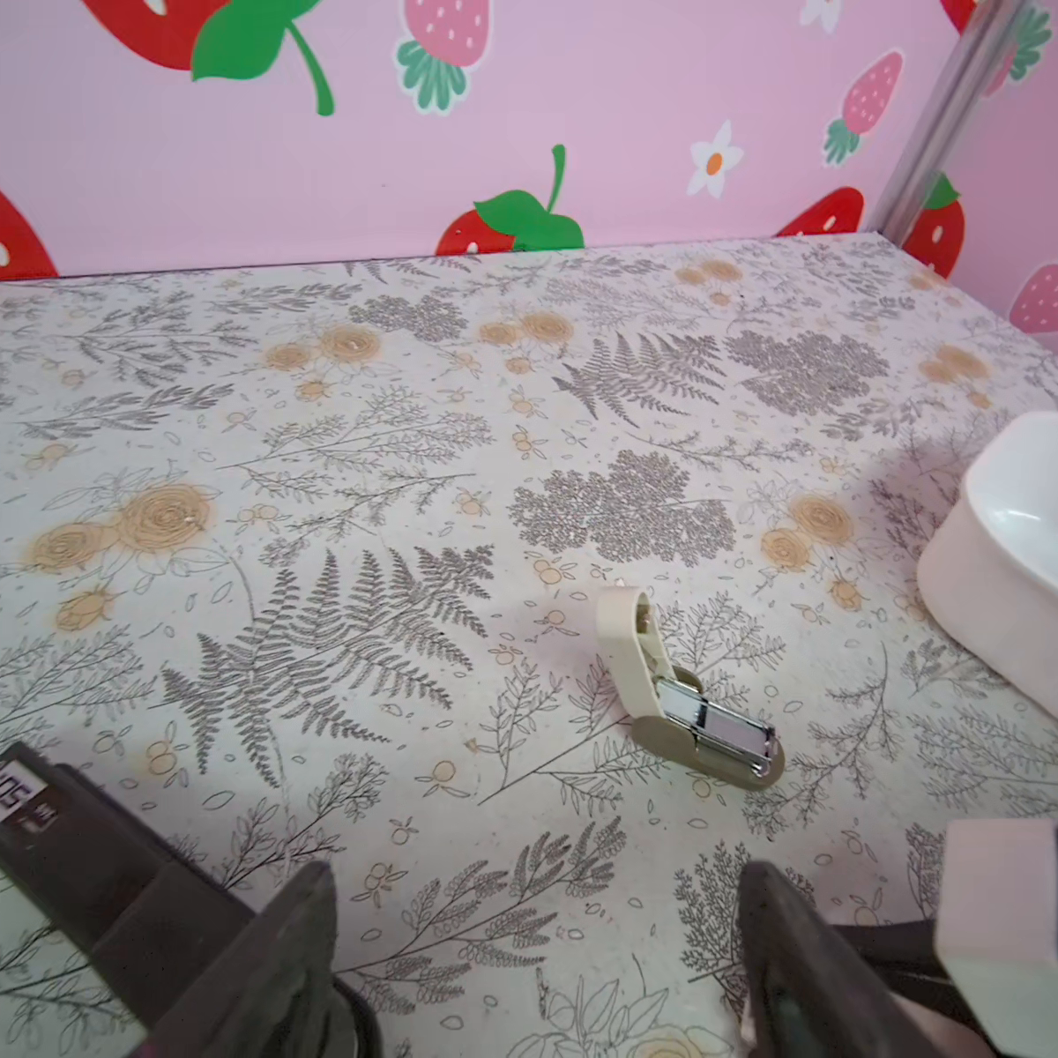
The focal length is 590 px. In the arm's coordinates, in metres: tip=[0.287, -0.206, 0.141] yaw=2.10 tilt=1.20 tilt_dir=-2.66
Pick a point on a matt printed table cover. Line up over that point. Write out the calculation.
Matt printed table cover: pixel (215, 531)
Where the gripper would land: (485, 1016)
Offset right in the picture ≈ -0.145 m
Offset up in the picture ≈ 0.183 m
Picture right, in the arm's axes = (cos(yaw), sin(yaw)) = (cos(2.10), sin(2.10)) = (-0.505, 0.863)
Picture up, in the arm's axes = (-sin(yaw), cos(yaw)) = (-0.863, -0.505)
Move = offset right * picture right + offset up * picture up = -0.145 * (-0.505, 0.863) + 0.183 * (-0.863, -0.505) = (-0.085, -0.218) m
Goal = tip + move = (0.287, -0.206) + (-0.085, -0.218) = (0.202, -0.424) m
Length of the move = sqrt((-0.085)^2 + (-0.218)^2) = 0.234 m
Lined up before moving (within 0.02 m)? 0.234 >= 0.02, so no
